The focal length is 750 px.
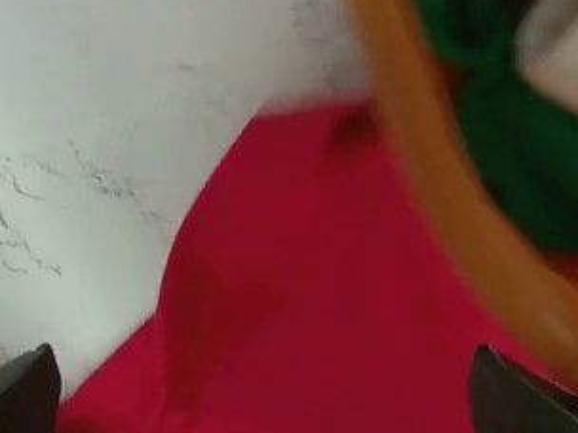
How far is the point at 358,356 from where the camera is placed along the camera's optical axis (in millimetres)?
292

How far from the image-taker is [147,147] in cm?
30.5

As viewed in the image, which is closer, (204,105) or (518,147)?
(518,147)

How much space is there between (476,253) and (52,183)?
0.753 feet

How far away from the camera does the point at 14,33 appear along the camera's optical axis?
0.31m

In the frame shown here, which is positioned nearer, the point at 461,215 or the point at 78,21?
the point at 461,215

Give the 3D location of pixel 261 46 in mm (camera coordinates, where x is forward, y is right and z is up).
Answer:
(294, -11, 66)

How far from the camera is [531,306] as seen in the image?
0.12 metres

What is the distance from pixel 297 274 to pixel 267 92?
2.85 inches

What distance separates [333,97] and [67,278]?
0.14 metres

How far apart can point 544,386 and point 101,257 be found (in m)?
0.23

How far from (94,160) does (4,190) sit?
0.04 meters

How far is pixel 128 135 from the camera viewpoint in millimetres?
306

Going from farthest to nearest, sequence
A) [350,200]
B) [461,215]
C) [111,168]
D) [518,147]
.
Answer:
[111,168]
[350,200]
[518,147]
[461,215]

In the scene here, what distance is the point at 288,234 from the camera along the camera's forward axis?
0.29 meters

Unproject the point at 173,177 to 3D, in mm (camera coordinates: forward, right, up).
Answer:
(304, -47, 16)

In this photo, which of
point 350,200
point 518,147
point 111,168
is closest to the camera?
point 518,147

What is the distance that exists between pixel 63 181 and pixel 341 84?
4.83 inches

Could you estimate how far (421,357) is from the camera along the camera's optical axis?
0.29m

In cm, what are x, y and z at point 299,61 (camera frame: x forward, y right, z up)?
(29.1, 0.4, 5.9)

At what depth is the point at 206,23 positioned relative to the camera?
297 mm

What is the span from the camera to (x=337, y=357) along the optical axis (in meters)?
0.29

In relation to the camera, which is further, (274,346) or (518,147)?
(274,346)
